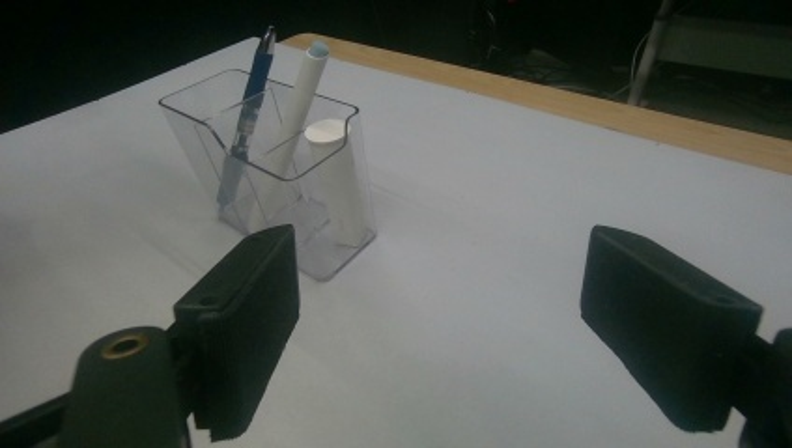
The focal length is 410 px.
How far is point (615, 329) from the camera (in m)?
0.09
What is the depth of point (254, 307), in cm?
6.3
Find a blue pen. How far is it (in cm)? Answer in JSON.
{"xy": [234, 161], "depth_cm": 23.7}
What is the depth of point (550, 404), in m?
0.20
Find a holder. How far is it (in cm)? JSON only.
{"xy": [297, 185], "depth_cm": 21.6}
